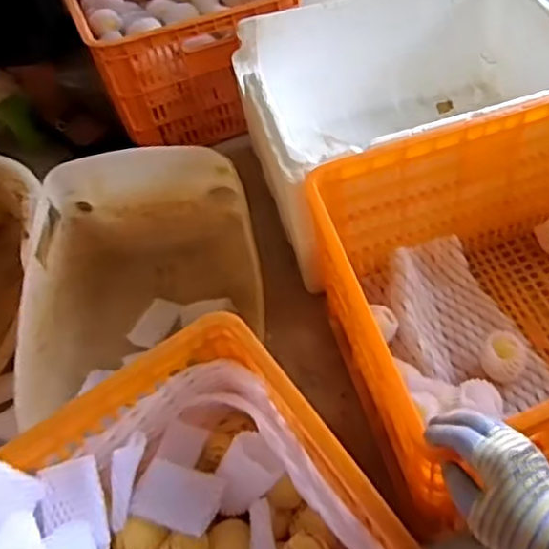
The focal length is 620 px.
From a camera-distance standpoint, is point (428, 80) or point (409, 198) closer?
point (409, 198)

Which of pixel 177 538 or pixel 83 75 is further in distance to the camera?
pixel 83 75

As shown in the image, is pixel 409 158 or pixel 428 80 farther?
pixel 428 80

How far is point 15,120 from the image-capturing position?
143.8cm

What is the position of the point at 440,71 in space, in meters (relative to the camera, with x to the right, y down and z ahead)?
(0.361, -0.447, 1.278)

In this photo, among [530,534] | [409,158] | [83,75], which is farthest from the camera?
[83,75]

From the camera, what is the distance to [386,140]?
86.3cm

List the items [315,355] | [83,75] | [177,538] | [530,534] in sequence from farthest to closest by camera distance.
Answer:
[83,75], [315,355], [177,538], [530,534]

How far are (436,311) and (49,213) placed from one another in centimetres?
65.6

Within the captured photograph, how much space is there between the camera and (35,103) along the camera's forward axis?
1.39m

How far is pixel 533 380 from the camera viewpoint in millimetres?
918

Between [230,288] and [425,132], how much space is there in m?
0.50

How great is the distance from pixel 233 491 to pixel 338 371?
320 mm

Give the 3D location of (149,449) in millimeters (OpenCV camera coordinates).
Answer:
(-126, 182, 778)

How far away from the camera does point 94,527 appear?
69.4 centimetres

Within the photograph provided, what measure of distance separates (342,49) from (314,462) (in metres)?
0.85

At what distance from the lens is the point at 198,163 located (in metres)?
1.07

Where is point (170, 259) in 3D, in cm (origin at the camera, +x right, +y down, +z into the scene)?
(-17.3, -3.8, 118.1)

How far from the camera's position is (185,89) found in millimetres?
1255

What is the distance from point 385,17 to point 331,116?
0.807 feet

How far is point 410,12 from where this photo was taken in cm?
117.5

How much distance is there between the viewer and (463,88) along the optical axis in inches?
51.09

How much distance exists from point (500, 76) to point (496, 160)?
42.8 cm
